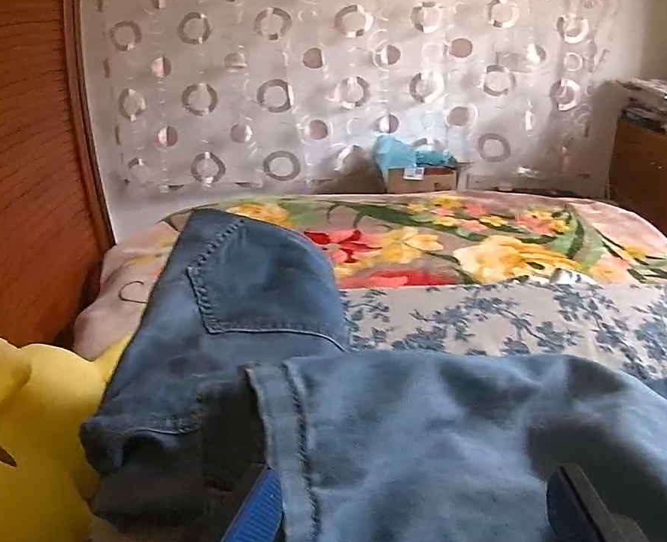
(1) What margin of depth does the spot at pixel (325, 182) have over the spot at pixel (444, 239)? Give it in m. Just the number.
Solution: 0.888
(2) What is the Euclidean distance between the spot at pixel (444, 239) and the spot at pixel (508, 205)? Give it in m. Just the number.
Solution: 0.324
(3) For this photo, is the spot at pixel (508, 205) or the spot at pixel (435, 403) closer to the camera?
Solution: spot at pixel (435, 403)
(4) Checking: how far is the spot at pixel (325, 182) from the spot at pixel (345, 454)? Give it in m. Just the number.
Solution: 1.796
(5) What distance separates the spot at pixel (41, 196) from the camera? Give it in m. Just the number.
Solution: 0.785
